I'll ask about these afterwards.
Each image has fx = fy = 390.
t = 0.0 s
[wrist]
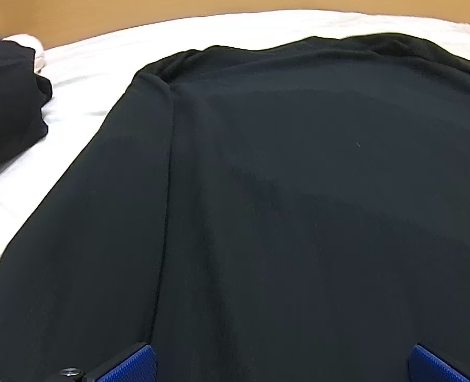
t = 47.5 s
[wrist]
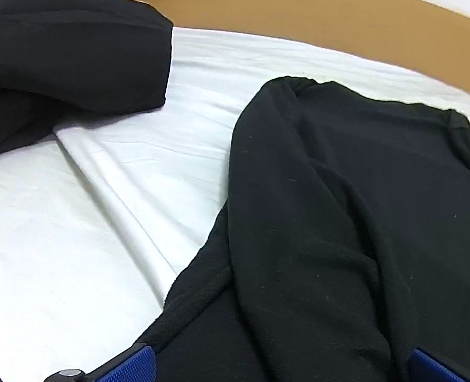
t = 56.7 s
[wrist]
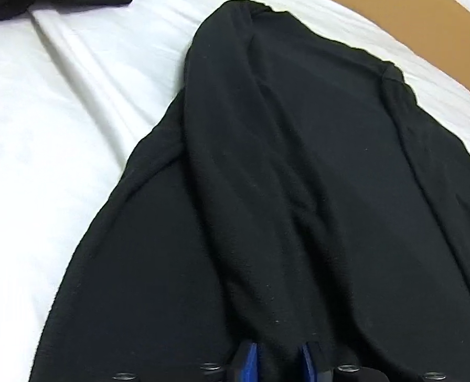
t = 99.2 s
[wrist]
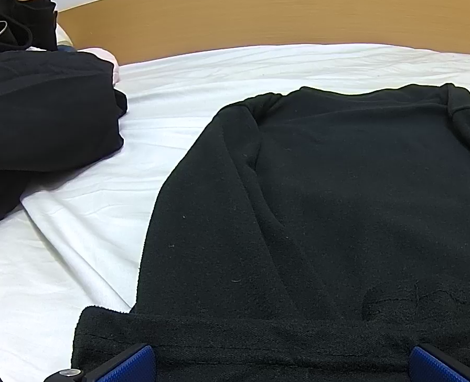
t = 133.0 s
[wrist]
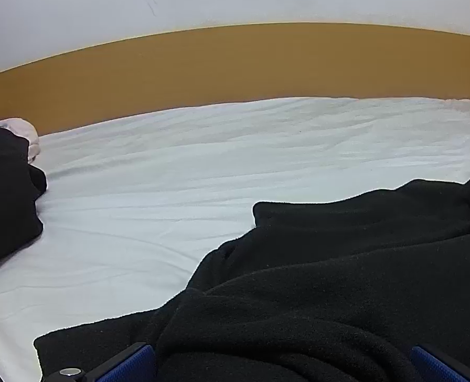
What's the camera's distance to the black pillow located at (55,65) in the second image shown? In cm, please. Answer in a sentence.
The range from the camera to the black pillow located at (55,65) in the second image shown is 32.8 cm.

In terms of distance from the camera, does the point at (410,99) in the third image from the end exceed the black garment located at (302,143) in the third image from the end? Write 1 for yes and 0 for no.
1

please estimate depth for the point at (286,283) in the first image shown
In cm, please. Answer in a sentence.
The estimated depth of the point at (286,283) in the first image shown from the camera is 17.0 cm.

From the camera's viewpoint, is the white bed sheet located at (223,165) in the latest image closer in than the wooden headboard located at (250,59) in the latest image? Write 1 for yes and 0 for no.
1

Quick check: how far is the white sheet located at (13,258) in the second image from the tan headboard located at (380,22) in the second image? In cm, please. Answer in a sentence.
From the white sheet located at (13,258) in the second image to the tan headboard located at (380,22) in the second image it is 93.9 cm.

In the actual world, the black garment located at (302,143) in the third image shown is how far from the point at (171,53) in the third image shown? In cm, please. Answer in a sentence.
Measured in 3D, the distance from the black garment located at (302,143) in the third image shown to the point at (171,53) in the third image shown is 17.4 cm.

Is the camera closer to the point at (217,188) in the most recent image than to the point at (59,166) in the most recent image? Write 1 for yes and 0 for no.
1

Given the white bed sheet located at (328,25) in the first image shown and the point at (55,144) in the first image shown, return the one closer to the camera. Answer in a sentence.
Of the point at (55,144) in the first image shown and the white bed sheet located at (328,25) in the first image shown, the one nearer the lens is the point at (55,144) in the first image shown.

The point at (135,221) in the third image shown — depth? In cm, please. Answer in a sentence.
By my estimate, the point at (135,221) in the third image shown is 19.4 cm from the camera.

